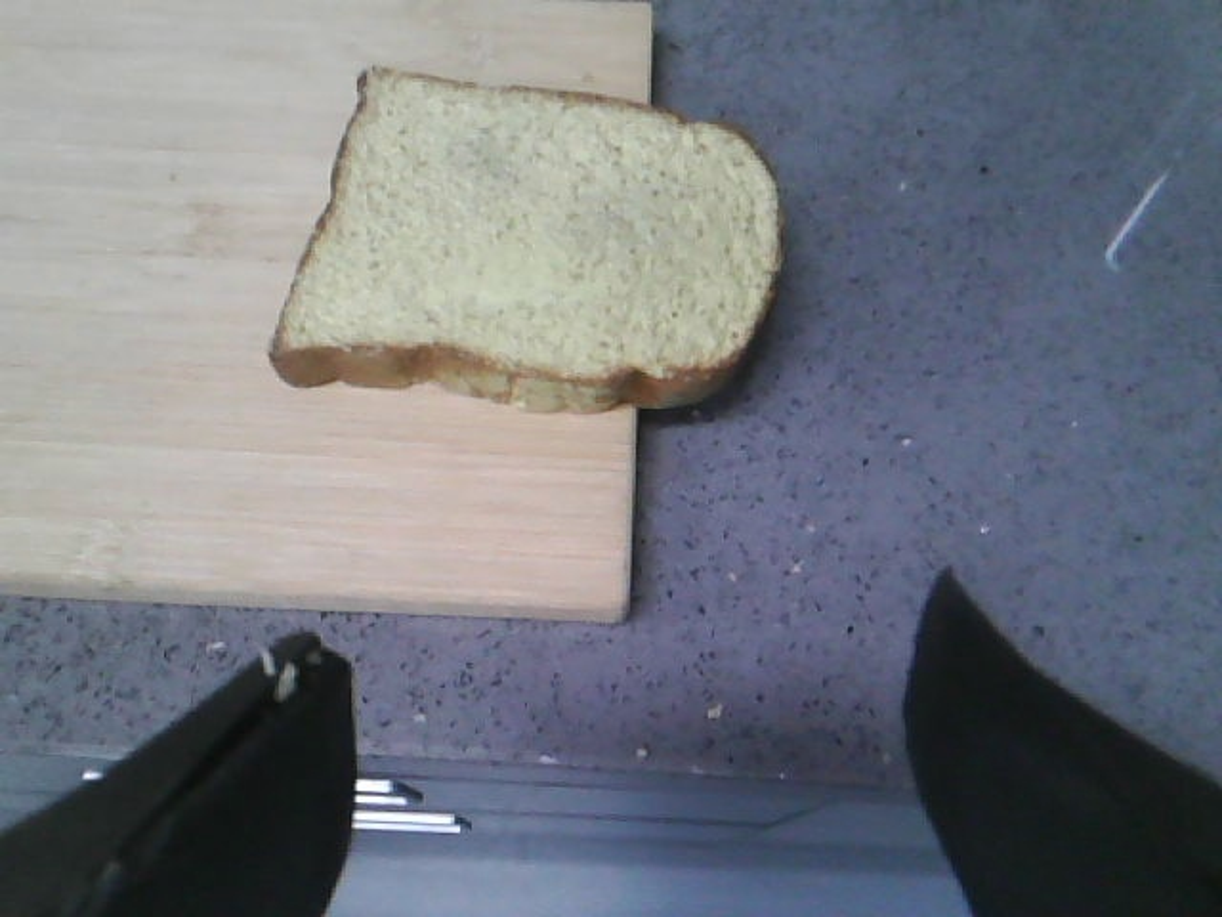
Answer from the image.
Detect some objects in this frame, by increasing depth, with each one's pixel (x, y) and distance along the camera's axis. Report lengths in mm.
1. bread slice: [531, 249]; 284 mm
2. wooden cutting board: [165, 165]; 319 mm

